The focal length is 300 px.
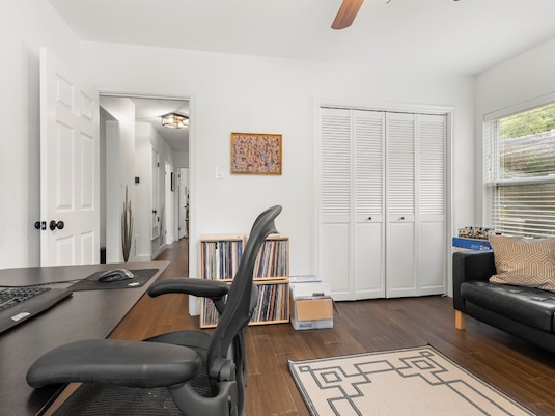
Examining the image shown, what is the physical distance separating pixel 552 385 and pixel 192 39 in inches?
143

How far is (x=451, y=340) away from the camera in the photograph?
2.38 m

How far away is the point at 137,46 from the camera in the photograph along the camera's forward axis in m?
2.85

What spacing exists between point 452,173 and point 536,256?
4.50ft

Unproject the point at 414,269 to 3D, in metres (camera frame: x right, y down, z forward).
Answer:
(1.57, 0.70, 3.48)

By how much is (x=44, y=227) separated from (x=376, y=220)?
294 centimetres

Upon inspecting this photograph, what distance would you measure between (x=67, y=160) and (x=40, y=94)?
18.5 inches

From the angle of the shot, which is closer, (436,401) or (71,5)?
(436,401)

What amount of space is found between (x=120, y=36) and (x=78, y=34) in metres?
0.36

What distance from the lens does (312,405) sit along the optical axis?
1615mm

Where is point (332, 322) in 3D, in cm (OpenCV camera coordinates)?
(49, 101, 270)

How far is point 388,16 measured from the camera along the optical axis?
2369 millimetres

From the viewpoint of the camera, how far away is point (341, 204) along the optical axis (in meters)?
3.30

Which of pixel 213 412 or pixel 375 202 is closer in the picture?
pixel 213 412

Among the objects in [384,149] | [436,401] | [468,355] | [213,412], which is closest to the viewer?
[213,412]

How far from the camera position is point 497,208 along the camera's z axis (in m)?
3.34

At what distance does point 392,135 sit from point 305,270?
1.79 metres

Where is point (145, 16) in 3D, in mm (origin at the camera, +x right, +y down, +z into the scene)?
(-1035, -1508, 2393)

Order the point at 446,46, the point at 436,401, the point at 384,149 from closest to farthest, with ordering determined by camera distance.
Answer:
the point at 436,401
the point at 446,46
the point at 384,149

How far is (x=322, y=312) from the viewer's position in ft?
8.55

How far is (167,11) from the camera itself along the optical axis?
2.34 meters

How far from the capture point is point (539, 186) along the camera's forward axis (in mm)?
2898

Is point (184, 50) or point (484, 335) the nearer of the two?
point (484, 335)
